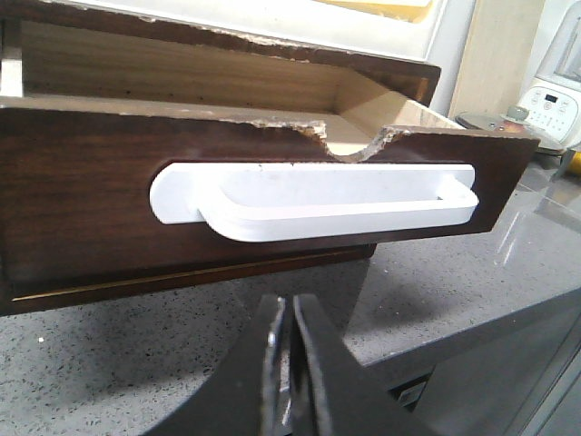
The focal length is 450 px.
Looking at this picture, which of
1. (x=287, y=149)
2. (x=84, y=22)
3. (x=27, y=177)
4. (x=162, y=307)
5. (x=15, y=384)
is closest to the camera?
(x=27, y=177)

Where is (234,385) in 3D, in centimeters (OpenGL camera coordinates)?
(-0.9, -3.0, -7.2)

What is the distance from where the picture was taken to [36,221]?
0.588 feet

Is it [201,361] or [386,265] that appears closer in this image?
[201,361]

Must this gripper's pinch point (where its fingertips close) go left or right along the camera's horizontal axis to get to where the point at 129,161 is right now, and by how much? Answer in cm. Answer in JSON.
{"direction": "left", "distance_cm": 6.6}

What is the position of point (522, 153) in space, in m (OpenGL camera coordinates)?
(0.159, 0.032, -0.311)

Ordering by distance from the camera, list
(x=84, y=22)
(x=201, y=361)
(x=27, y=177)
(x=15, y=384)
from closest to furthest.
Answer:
(x=27, y=177) < (x=84, y=22) < (x=15, y=384) < (x=201, y=361)

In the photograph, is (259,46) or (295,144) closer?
(295,144)

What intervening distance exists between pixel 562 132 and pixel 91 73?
1.184 metres

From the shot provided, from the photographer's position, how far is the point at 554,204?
2.656 feet

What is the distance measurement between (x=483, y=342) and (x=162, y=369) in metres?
0.306

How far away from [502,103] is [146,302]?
1283mm

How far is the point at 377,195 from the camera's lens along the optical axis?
0.260m

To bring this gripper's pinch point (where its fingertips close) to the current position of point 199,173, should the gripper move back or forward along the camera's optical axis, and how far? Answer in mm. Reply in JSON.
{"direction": "forward", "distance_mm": 79}

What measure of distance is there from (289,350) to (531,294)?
1.639ft

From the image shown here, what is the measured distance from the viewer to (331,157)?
0.237 m

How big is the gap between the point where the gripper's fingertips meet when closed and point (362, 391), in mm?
46

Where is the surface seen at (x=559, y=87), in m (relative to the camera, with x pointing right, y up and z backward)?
(0.711, 0.297, -1.197)

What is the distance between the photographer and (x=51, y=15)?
0.796 ft

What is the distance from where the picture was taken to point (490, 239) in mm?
615

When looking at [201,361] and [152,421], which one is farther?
[201,361]

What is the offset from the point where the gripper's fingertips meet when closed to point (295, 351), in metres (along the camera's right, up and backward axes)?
(0.001, 0.000, 0.018)

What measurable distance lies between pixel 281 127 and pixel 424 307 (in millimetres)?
301

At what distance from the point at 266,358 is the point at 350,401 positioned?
0.72 inches

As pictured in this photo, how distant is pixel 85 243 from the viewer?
0.635ft

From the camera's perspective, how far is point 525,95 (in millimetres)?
1263

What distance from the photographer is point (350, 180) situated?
24.3 cm
